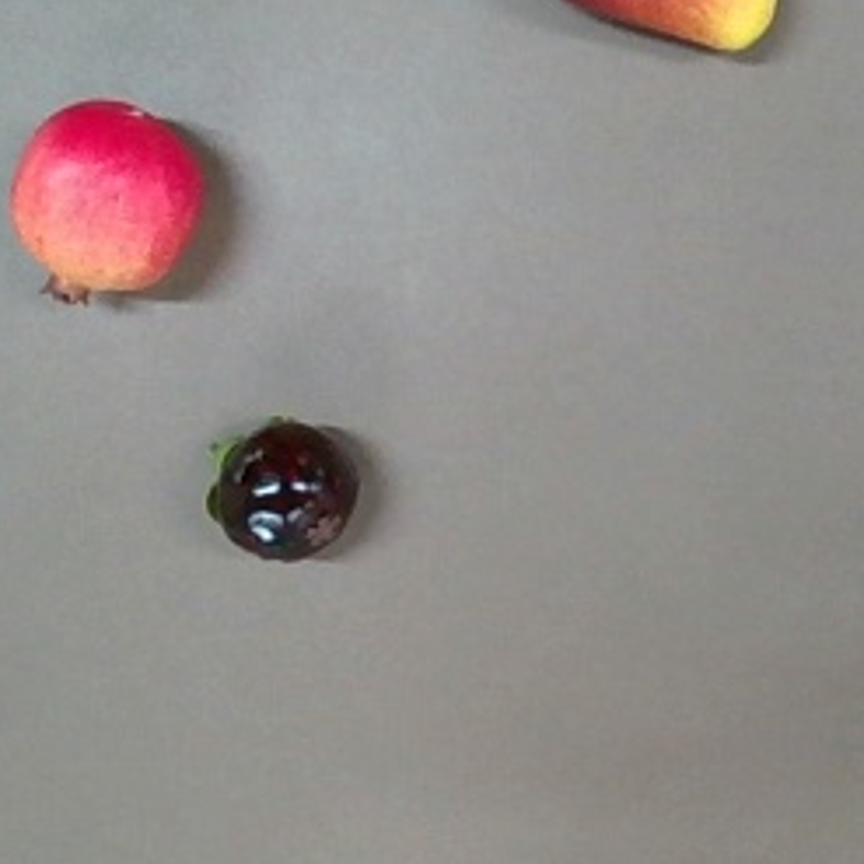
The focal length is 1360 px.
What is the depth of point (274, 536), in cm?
57.8
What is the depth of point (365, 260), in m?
0.608
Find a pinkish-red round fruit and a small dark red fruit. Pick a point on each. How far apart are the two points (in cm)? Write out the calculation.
Pinkish-red round fruit: pixel (106, 197), depth ≈ 54.2 cm
Small dark red fruit: pixel (285, 494), depth ≈ 57.5 cm
Difference in the image plane ≈ 13.6 cm
Depth difference = 57.5 - 54.2 = 3.3 cm
Distance = √(difference in the image plane² + depth difference²) = √(13.6² + 3.3²) = 14.0 cm
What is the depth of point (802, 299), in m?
0.608
